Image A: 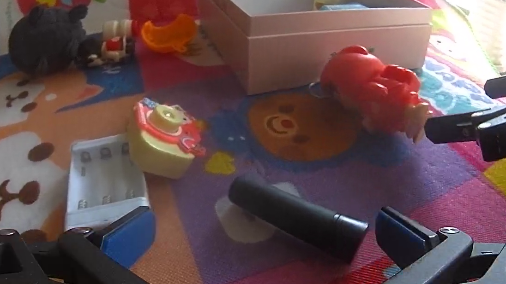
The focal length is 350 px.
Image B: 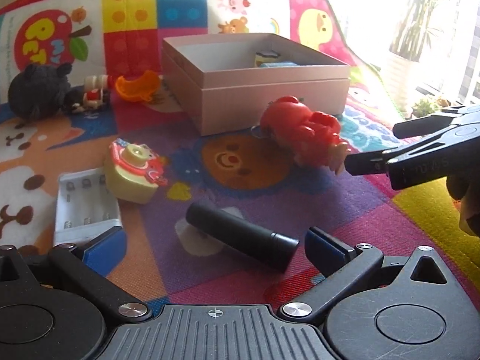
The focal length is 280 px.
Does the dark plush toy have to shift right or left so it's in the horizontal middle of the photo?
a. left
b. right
b
